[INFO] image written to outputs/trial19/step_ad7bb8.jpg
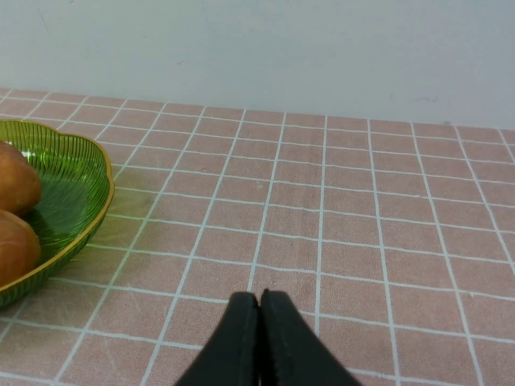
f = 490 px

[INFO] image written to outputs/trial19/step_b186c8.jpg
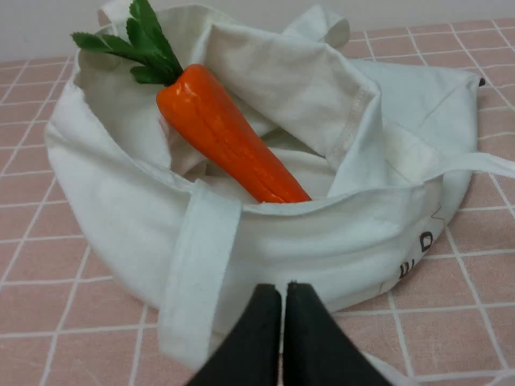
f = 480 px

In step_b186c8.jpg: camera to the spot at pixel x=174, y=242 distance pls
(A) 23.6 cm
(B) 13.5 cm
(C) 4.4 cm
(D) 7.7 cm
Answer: A
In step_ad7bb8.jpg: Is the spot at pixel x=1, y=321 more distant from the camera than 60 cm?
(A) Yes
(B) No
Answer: B
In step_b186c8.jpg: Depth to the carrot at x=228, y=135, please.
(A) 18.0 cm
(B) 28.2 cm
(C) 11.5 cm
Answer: B
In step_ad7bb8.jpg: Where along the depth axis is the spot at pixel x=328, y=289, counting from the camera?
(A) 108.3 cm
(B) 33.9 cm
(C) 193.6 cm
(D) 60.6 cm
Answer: B
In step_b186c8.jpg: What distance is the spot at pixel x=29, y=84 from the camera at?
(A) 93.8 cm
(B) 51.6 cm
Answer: B
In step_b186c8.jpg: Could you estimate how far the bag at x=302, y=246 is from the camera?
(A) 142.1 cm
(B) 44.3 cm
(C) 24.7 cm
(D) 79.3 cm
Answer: C
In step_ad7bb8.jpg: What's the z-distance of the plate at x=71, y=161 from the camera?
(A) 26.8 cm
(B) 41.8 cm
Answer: B
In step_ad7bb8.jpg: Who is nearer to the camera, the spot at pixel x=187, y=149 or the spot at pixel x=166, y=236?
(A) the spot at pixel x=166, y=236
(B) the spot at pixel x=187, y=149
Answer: A
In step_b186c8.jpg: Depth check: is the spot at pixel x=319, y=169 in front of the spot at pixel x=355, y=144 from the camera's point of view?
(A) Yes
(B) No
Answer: B
